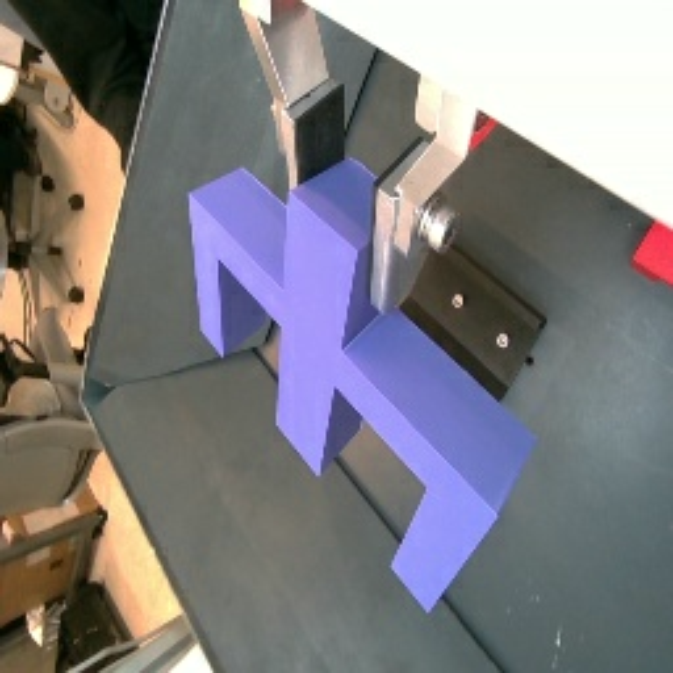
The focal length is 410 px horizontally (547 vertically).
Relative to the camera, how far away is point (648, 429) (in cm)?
32.6

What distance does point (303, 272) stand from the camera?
142 millimetres

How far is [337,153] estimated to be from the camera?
0.144m

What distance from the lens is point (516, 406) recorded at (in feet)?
1.249

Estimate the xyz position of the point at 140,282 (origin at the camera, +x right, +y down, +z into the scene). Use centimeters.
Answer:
(-21.7, -4.6, 47.1)

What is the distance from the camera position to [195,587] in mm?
442

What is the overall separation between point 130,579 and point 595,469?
2678 millimetres

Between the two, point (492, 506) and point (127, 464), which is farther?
point (127, 464)

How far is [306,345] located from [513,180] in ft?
0.994

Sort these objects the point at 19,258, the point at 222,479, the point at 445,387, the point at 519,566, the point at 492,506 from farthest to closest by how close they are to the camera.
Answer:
the point at 19,258 > the point at 222,479 > the point at 519,566 > the point at 445,387 > the point at 492,506

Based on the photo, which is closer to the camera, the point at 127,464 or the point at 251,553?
the point at 251,553

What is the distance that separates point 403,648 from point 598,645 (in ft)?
0.560

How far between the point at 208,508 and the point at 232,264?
1.191 ft

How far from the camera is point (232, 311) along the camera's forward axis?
0.676 ft

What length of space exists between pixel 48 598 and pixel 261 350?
110.75 inches

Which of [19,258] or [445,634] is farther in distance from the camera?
[19,258]

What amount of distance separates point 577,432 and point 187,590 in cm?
40.6

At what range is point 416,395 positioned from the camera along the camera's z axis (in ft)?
0.453

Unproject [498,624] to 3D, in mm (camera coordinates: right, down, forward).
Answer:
(165, 212, 398)

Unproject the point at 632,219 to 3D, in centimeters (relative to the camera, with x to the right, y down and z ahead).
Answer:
(24.4, -7.0, 32.7)

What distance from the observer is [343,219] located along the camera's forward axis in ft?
0.423

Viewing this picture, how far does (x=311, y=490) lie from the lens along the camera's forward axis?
1.573 ft

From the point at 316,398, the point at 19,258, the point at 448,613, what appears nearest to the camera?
the point at 316,398
